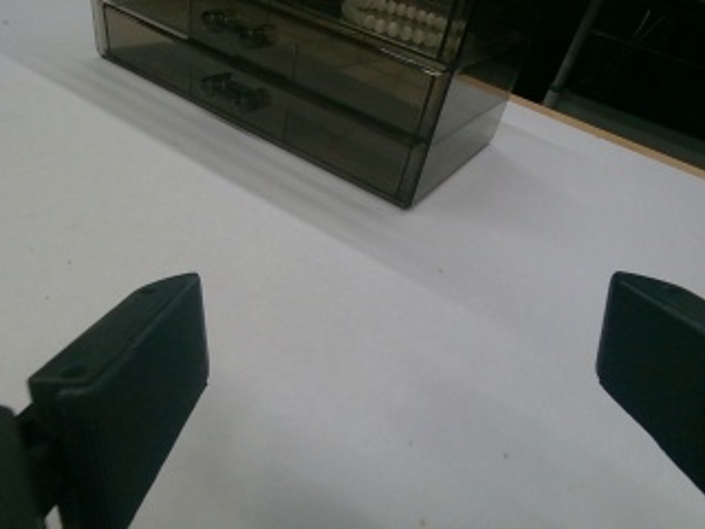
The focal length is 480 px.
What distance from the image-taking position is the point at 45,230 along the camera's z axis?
18.2 cm

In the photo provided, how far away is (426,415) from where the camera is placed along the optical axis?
151mm

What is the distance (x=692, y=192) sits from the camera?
344 mm

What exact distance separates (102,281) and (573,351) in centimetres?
17.8

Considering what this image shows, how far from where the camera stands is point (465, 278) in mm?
210

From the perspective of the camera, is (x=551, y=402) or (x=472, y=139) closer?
(x=551, y=402)

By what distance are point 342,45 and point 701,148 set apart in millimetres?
1758

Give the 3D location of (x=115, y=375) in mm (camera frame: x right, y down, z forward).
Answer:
(-31, 15, 63)

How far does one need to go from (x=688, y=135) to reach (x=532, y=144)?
5.357 feet

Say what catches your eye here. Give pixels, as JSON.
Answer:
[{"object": "beads", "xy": [397, 18]}]

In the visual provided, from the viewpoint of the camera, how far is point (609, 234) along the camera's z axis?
0.27 metres

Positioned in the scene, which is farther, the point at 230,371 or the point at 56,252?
the point at 56,252

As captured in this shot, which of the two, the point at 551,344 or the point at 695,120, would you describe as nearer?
the point at 551,344

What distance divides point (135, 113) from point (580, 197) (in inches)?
10.63

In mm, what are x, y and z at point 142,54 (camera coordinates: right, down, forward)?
(-128, -128, 293)

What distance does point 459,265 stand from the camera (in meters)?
0.22

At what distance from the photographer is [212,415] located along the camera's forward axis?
0.449 ft

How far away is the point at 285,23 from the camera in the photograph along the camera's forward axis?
0.23 metres
